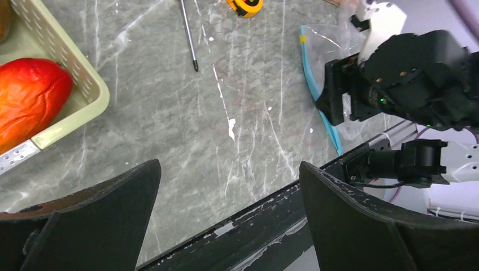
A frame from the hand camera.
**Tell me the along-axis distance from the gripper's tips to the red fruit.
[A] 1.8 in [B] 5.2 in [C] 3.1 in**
[C] 3.1 in

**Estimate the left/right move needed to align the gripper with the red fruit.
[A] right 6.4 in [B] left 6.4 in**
[B] left 6.4 in

